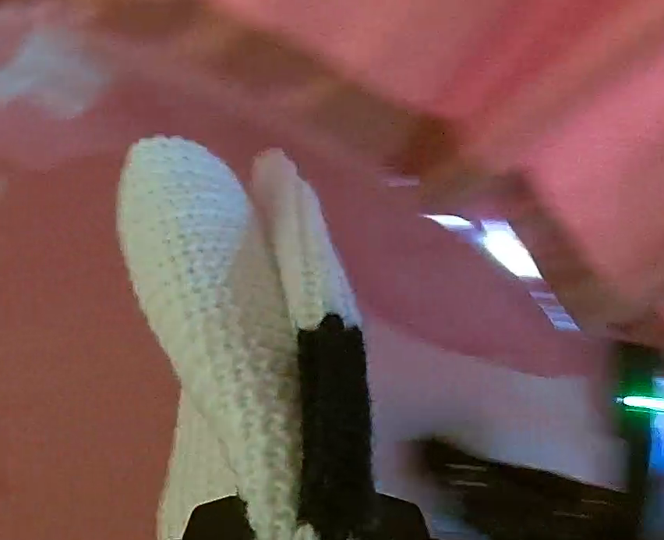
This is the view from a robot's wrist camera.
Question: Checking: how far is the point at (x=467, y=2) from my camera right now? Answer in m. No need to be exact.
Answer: Maybe 0.30 m.

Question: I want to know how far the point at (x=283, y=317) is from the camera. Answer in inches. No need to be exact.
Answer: 5 in from the camera.

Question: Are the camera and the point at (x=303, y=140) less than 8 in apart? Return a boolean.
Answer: False

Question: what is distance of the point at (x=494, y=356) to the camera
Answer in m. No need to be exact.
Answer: 0.39 m, roughly.

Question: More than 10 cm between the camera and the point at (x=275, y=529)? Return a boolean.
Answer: False

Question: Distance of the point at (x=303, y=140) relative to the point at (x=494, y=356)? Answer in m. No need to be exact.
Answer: roughly 0.24 m

